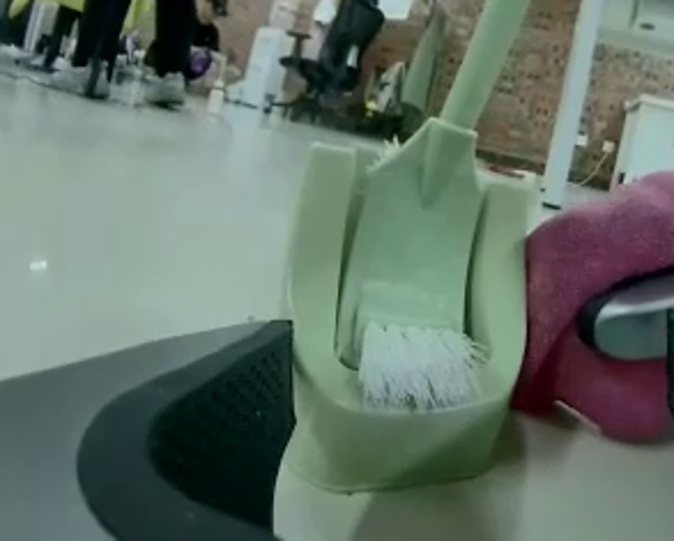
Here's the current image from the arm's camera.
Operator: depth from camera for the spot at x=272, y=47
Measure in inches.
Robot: 127.9 in
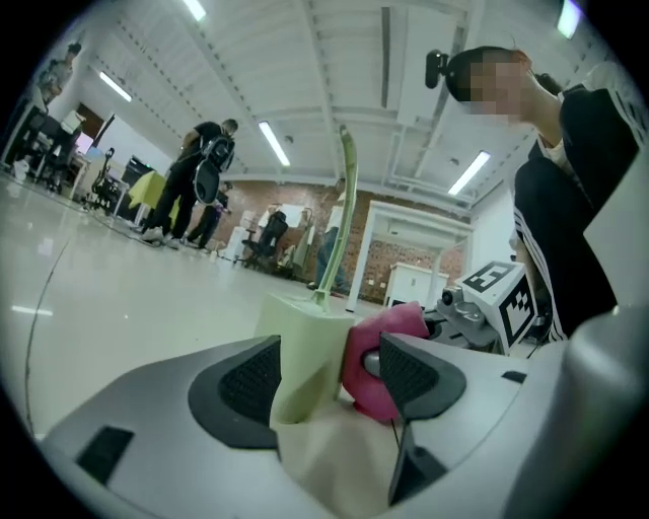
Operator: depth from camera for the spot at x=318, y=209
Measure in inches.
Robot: 139.5 in
